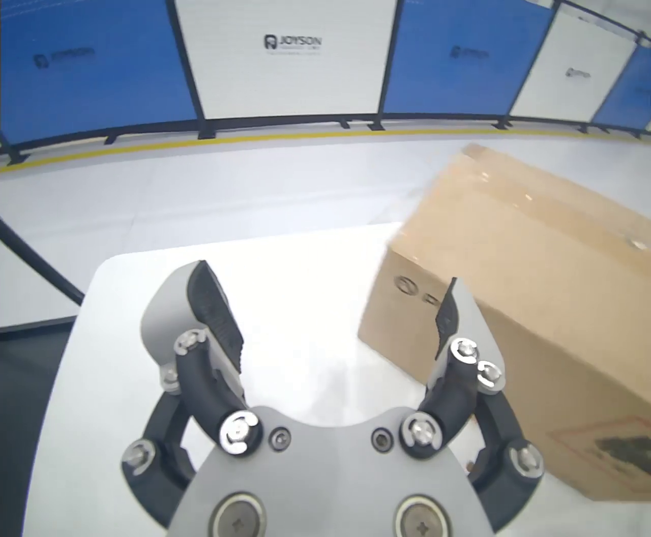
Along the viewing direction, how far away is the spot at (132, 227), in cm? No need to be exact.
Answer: Somewhere near 130 cm.
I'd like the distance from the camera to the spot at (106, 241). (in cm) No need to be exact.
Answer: Approximately 122 cm.
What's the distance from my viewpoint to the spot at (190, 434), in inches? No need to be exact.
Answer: Close to 9 in.
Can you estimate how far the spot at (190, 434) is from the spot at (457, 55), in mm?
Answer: Roughly 2873 mm in a straight line.
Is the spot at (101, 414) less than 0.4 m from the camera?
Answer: Yes.
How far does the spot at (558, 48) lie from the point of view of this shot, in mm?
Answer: Around 1966 mm.
